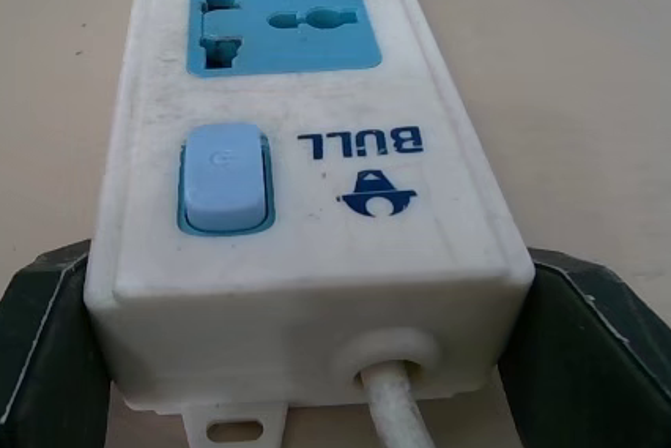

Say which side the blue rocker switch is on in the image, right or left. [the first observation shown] left
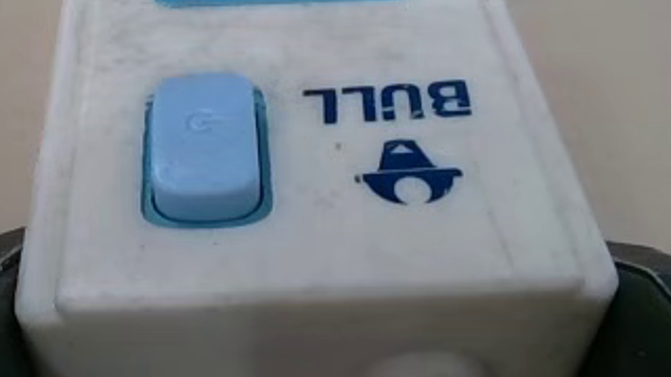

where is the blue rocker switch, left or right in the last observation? left
